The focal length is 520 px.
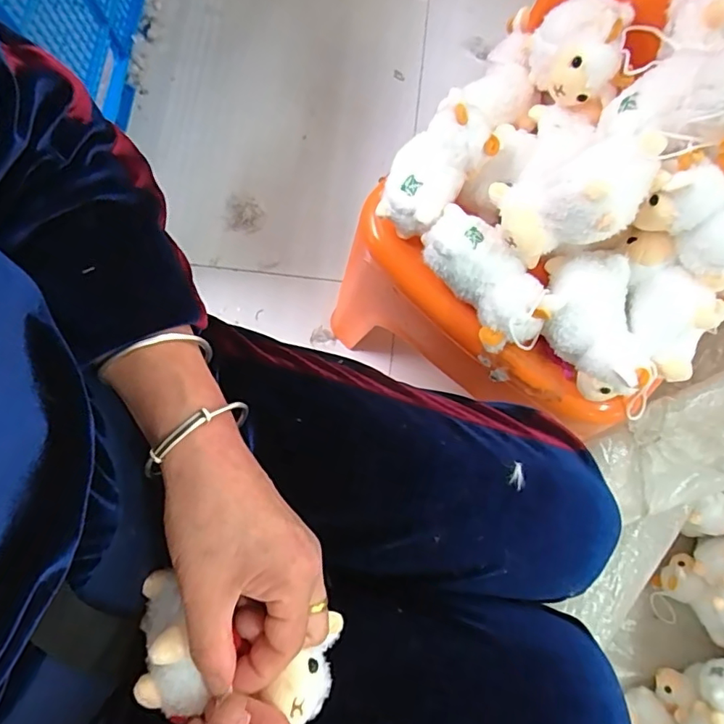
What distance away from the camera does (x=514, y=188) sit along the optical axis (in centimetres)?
41.8

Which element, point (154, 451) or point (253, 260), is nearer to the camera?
point (154, 451)

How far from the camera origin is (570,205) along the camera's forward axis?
0.38m

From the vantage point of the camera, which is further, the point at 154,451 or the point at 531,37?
the point at 531,37

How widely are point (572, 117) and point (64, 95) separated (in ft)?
1.26

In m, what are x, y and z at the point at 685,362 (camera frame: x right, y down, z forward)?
(0.265, 0.000, 0.426)

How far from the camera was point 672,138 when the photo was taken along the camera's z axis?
374 millimetres

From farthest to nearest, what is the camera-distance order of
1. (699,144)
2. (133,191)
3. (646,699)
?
(646,699), (699,144), (133,191)

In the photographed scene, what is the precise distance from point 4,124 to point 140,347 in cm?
13.0

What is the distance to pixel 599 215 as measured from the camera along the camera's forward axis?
368mm

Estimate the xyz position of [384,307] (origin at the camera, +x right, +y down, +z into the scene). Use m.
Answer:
(0.024, -0.059, 0.572)

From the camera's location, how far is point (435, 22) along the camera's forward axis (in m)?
0.94

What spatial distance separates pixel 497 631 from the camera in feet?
1.04

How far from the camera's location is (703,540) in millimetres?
699

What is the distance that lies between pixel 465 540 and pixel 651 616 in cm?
57.5

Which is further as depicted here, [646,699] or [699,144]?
[646,699]

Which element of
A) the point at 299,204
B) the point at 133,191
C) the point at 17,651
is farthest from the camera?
the point at 299,204

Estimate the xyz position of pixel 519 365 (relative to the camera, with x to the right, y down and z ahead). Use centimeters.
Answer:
(14.2, 0.3, 46.6)

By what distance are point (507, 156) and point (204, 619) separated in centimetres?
42.5

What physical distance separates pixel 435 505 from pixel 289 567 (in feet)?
0.35

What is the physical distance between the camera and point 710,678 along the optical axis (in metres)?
0.63

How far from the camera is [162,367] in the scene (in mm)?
283

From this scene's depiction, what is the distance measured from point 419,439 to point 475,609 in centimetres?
11.5
